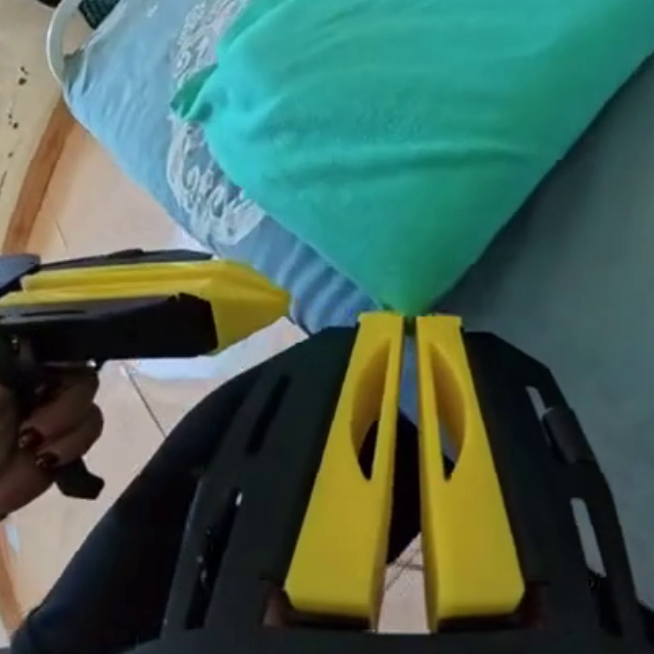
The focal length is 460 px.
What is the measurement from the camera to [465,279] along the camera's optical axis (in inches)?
8.96

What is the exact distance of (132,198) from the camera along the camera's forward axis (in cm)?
193.7

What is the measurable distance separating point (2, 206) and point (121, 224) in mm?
1552

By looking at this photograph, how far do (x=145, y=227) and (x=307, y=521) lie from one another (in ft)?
6.396

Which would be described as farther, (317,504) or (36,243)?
(36,243)

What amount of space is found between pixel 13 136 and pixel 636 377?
11.457 ft

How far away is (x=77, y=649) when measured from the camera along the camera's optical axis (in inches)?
10.03

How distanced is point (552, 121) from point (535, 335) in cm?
10.0

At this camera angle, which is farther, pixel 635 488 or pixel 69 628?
pixel 69 628

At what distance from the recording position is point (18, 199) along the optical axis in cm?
276.1

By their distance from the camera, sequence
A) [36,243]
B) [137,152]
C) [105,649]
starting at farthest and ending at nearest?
[36,243]
[137,152]
[105,649]

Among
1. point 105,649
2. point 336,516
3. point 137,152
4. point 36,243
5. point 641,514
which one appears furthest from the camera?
point 36,243

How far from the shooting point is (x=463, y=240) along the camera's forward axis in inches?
7.62

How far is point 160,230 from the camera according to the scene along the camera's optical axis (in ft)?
5.613

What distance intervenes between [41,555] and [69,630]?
292.1 cm

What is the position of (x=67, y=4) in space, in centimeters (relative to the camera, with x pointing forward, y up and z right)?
(68.7, 61.0, -52.7)

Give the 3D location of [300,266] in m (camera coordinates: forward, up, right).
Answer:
(0.298, 0.039, -0.018)

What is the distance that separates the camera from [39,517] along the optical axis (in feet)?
7.844

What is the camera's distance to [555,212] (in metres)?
0.200

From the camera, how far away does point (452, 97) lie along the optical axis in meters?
0.189

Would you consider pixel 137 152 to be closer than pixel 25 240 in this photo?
Yes

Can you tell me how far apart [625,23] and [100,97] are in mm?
747

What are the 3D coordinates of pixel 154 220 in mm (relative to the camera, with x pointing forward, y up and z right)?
(1758, 419, -701)
